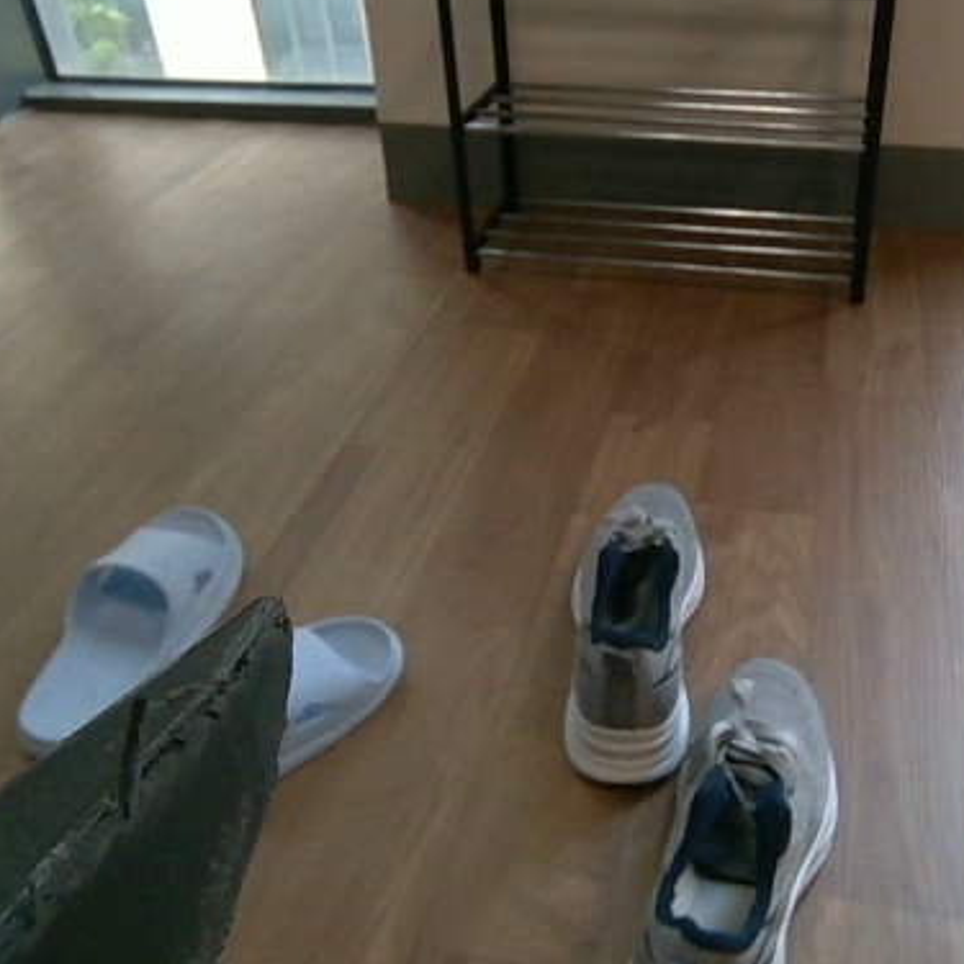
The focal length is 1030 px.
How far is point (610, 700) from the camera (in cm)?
66.3
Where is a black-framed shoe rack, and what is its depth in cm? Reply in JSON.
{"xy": [744, 242], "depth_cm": 145.1}
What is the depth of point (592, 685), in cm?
66.8
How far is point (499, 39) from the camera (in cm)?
147.5
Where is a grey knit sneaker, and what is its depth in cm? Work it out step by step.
Location: (641, 577)
Opposite edges: (576, 627), (679, 638)
Size in pixels = sqrt((679 - 576)^2 + (638 - 627)^2) = 104 px
Real size ≈ 6.8 cm
Depth = focal length * real size / size in pixels = 1030 * 6.8 / 104 = 67.3 cm
